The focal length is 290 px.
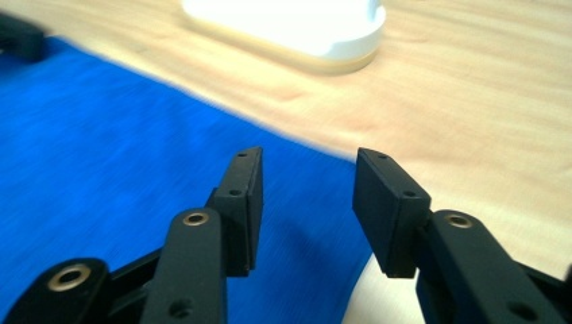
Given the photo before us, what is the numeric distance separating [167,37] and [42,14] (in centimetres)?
13.8

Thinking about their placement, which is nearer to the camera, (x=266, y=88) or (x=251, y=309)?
(x=251, y=309)

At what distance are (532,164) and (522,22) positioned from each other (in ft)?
0.474

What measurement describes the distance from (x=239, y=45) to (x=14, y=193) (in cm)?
16.9

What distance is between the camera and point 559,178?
14.8 centimetres

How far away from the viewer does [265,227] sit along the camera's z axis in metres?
0.140

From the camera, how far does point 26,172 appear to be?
0.165 meters

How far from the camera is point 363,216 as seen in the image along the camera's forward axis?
0.311 feet

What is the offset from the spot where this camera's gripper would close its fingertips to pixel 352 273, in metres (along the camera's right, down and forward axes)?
(0.020, 0.041, 0.013)

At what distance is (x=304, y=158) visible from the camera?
0.530 feet

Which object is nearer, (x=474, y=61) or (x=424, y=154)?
(x=424, y=154)

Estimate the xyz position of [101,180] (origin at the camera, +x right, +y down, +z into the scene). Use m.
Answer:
(-0.101, 0.010, 0.160)

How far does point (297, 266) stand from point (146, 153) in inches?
4.27

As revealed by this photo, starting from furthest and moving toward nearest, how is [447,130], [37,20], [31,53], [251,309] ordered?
[37,20]
[31,53]
[447,130]
[251,309]

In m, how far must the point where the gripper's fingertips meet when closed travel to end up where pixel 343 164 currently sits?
0.050

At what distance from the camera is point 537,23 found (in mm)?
227

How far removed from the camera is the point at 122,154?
6.69 inches

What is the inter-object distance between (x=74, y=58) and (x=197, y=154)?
5.89 inches

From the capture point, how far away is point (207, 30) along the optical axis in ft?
0.775

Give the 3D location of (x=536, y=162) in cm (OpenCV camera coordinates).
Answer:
(13.3, 0.1, 15.4)

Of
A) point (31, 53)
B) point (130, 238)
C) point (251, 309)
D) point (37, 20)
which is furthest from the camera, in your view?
point (37, 20)

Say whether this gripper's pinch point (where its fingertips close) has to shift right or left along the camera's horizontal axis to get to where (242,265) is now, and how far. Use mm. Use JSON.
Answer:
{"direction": "left", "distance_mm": 20}

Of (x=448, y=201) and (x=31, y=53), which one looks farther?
(x=31, y=53)

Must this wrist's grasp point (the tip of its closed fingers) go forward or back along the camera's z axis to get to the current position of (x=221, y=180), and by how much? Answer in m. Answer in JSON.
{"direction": "back", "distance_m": 0.031}

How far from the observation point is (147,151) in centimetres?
17.0

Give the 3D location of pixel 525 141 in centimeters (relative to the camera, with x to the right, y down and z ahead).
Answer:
(13.4, -1.2, 16.2)

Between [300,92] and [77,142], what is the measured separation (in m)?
0.141
